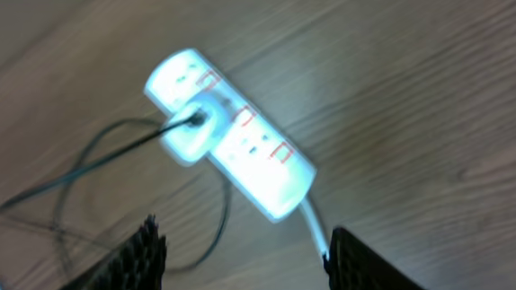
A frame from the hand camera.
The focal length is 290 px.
**With 36 cm more along my pointing direction, would I still be short of the socket at x=258, y=158?**
No

